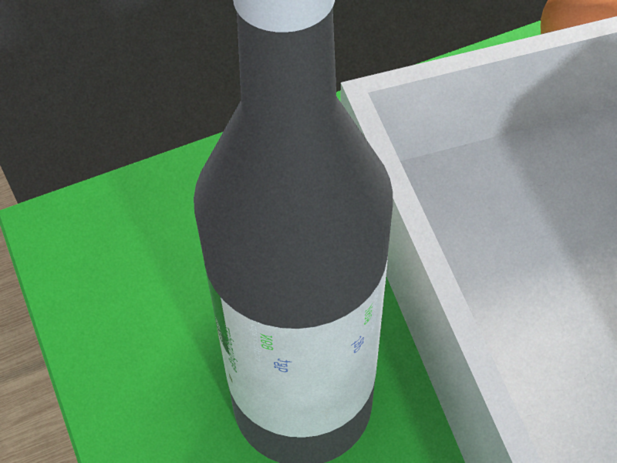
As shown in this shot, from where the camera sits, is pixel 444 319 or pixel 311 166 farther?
pixel 444 319

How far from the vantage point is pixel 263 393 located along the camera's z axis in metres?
0.42

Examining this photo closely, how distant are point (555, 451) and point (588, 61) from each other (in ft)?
0.79

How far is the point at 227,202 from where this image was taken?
0.33 metres

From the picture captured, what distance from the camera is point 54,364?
0.52 metres

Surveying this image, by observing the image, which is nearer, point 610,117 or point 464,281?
point 464,281

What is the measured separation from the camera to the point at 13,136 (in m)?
1.00

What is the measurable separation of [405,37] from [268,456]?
30.09 inches

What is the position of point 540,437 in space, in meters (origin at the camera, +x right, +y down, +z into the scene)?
(0.122, 0.108, 0.491)

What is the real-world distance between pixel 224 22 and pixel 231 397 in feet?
2.02

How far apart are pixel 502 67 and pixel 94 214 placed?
0.26 m

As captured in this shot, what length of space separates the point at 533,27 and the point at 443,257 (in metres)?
0.27

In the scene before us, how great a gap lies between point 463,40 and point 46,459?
0.81 metres

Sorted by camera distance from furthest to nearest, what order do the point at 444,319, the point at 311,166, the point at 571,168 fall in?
the point at 571,168 > the point at 444,319 > the point at 311,166

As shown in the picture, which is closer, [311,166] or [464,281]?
[311,166]

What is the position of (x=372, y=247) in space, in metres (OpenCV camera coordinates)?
(0.023, 0.006, 0.341)

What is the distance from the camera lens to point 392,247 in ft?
1.70

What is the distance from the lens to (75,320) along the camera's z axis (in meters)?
0.54

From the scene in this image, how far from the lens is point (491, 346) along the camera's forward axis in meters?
0.52

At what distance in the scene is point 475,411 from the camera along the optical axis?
1.459 feet

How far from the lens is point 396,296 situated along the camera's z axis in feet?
1.77

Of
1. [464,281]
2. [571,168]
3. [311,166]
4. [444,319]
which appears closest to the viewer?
[311,166]

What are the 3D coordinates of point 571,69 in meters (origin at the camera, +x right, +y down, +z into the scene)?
(0.162, -0.100, 0.574)
